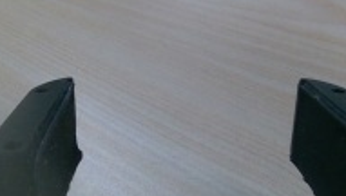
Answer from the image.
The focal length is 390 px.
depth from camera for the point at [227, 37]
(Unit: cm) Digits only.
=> 18.0
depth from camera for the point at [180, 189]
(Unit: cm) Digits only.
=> 13.9
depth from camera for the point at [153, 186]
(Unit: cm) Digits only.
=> 14.1
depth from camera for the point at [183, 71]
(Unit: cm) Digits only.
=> 17.1
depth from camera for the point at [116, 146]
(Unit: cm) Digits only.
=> 15.3
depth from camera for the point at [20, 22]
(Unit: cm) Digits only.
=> 20.3
